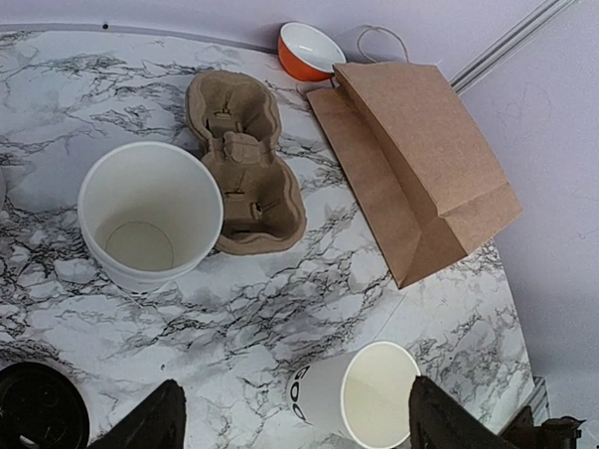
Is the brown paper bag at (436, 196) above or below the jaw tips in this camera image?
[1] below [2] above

2

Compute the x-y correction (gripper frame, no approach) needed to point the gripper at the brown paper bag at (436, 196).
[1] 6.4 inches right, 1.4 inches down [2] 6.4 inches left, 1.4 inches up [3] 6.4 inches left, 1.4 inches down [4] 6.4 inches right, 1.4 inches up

1

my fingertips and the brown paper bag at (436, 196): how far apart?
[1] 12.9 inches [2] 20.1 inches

1

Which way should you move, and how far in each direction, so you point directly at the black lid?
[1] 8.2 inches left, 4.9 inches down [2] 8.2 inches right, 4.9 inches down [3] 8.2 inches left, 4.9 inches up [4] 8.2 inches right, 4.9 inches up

1

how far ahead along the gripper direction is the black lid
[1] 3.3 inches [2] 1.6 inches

2

